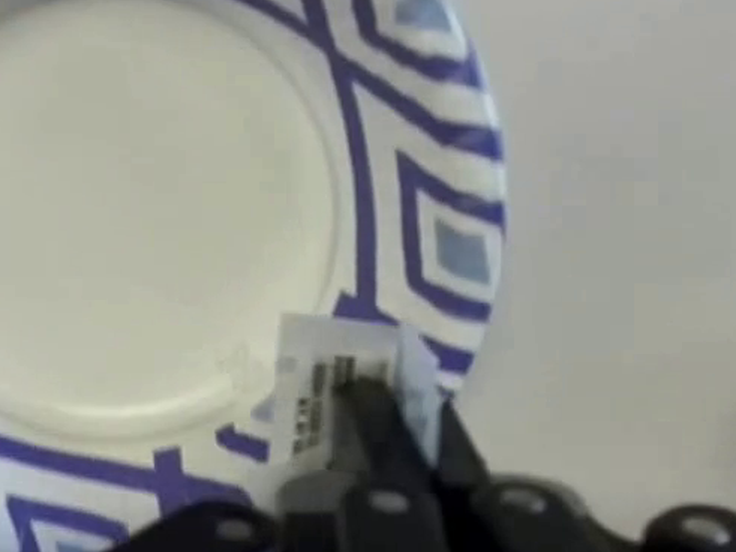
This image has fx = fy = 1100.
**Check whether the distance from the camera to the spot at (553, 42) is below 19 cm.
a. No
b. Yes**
a. No

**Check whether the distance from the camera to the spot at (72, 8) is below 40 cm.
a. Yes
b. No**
a. Yes

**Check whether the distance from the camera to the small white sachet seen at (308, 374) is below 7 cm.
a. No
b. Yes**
a. No

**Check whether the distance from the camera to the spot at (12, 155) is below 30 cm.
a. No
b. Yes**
b. Yes

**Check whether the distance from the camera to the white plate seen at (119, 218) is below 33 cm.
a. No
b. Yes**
b. Yes

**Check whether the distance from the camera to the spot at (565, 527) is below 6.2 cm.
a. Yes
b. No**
b. No

